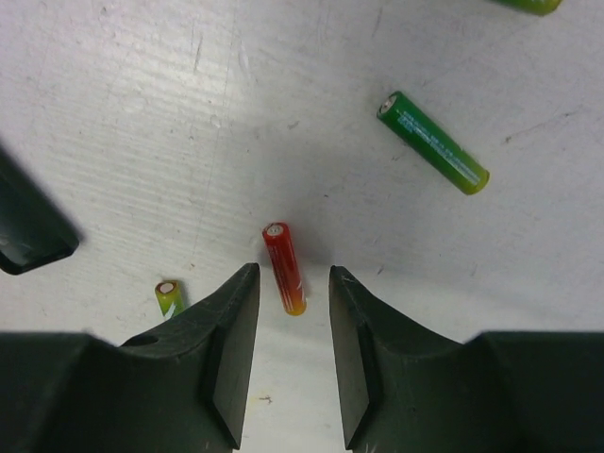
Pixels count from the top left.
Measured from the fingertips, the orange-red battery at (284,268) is 4 mm away.
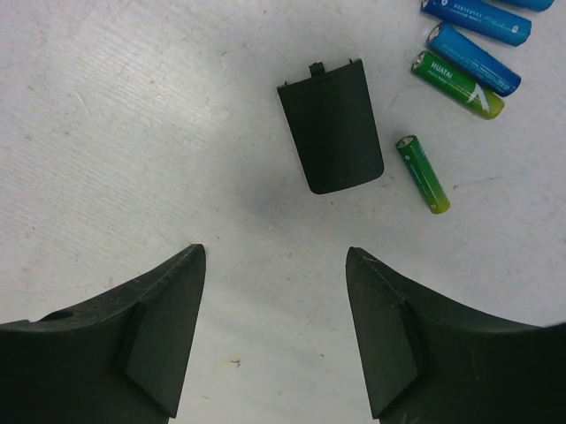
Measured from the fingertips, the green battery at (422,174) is 81 mm away.
